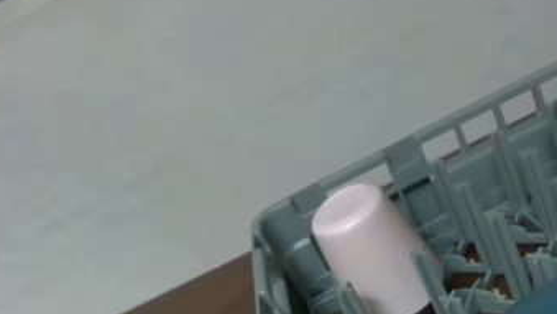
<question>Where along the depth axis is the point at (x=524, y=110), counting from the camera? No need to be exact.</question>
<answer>0.51m.</answer>
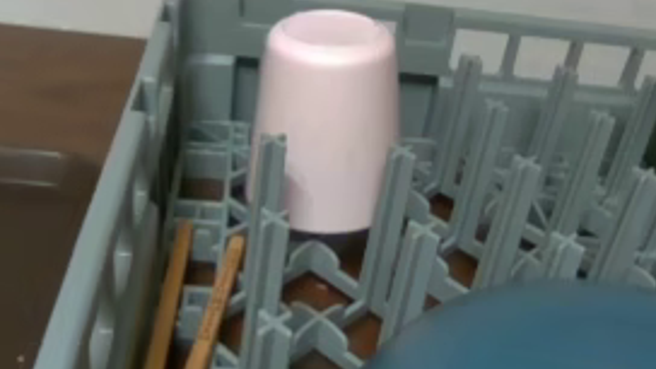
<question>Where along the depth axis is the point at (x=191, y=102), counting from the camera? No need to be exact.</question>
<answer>0.46m.</answer>
